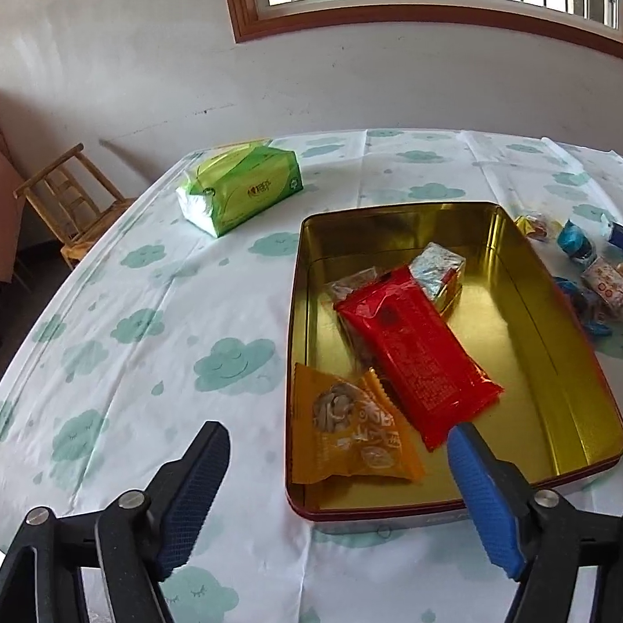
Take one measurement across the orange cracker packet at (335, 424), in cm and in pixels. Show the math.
True size ≈ 6.1 cm
Edges: (291, 424), (405, 424)
Size in the image = 405 - 291 = 114 px
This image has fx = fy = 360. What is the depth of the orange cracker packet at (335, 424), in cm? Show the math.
Depth = focal length · true size / size in the image = 360 · 6.1 / 114 = 19.3 cm
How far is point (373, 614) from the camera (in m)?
0.140
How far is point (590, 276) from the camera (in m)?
0.249
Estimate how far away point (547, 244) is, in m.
0.313
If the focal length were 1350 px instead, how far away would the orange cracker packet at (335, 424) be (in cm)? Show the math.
Depth = focal length · true size / size in the image = 1350 · 6.1 / 114 = 72.2 cm
